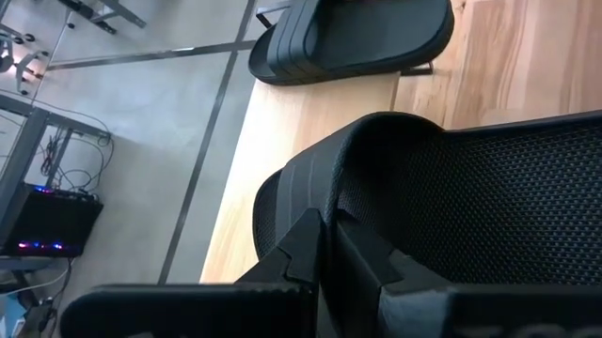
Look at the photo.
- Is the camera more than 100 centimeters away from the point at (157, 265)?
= Yes
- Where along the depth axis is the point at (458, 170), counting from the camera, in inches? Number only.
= 5.7
